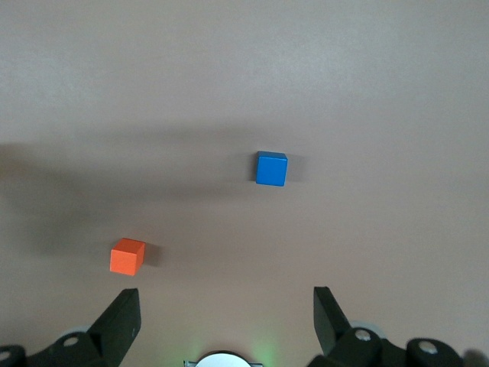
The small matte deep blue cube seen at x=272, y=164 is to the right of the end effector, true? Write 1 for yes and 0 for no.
1
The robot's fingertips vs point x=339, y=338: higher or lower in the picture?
In the picture, the robot's fingertips appear higher than point x=339, y=338.
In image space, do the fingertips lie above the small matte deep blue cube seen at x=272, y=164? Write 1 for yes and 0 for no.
0.
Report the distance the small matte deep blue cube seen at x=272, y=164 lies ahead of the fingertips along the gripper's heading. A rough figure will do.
About 14 in along the axis.
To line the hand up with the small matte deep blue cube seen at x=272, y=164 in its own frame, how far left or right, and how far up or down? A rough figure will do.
It's 2 in right and 2 in up.
